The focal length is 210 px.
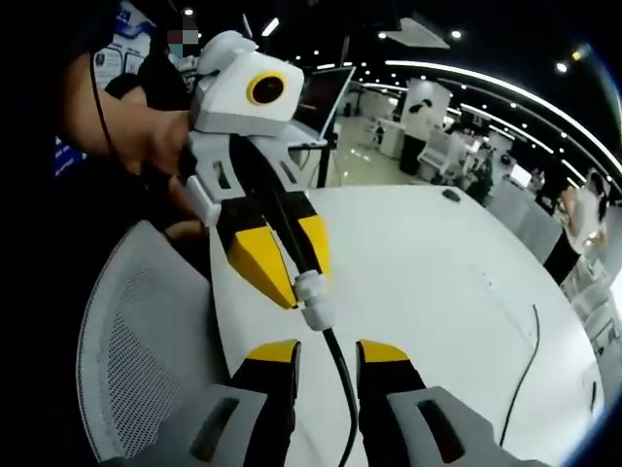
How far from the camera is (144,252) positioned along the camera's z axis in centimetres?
18.8

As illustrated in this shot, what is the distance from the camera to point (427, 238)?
1.665ft

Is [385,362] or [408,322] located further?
[408,322]

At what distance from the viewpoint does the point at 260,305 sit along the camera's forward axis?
0.299 m

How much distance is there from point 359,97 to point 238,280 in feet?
19.769

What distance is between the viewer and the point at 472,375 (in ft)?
0.730

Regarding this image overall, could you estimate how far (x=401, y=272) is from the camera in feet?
1.298

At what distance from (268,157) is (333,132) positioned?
0.597 meters

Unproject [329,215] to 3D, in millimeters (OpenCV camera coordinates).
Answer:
(25, -66, 519)

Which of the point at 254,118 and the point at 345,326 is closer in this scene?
the point at 254,118

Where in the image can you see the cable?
(339,363)

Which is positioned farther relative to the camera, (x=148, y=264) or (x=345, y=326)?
(x=345, y=326)

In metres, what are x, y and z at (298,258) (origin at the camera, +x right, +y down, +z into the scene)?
(-0.013, 0.010, 0.127)

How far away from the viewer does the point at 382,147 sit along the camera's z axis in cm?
376.1

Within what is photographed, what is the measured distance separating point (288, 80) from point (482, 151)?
393.0 centimetres

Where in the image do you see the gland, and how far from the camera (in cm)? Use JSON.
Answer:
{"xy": [313, 297], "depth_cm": 10.6}

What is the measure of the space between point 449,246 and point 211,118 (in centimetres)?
59.6

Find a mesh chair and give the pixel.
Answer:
(127, 341)

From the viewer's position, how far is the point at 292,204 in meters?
0.134

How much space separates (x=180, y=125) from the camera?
11.7cm
